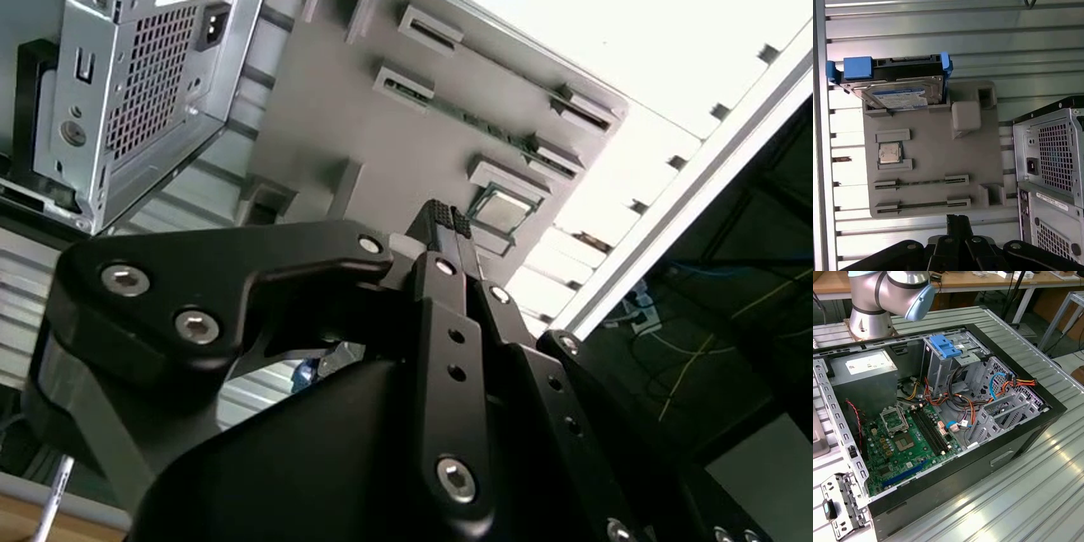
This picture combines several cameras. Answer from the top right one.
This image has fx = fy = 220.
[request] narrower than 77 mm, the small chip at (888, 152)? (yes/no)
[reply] Yes.
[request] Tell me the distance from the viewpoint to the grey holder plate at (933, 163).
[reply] The grey holder plate at (933, 163) sits about 359 mm away.
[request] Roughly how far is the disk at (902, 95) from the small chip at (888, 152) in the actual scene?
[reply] About 115 mm, straight-line.
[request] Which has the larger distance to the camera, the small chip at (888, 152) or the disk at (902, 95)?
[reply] That's the small chip.
